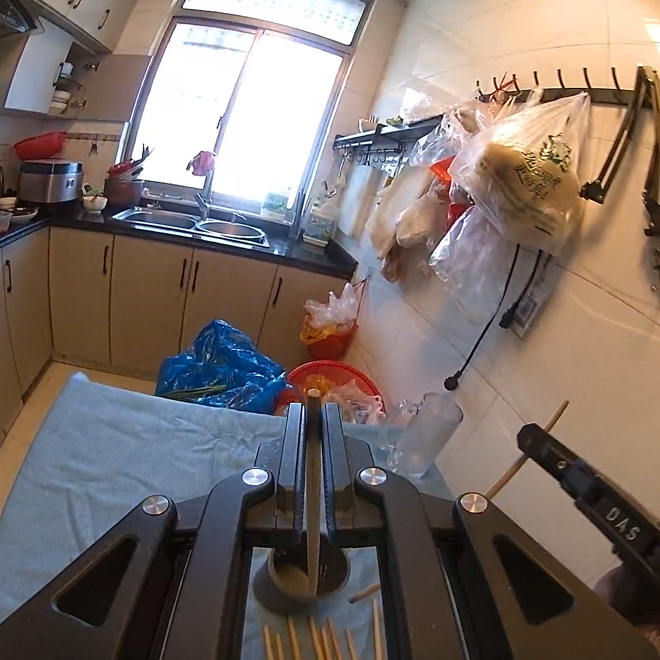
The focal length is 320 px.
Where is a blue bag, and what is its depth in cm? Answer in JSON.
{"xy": [221, 371], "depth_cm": 86.1}
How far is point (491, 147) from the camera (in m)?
0.43
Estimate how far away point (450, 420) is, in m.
0.48
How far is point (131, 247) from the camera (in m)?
1.20
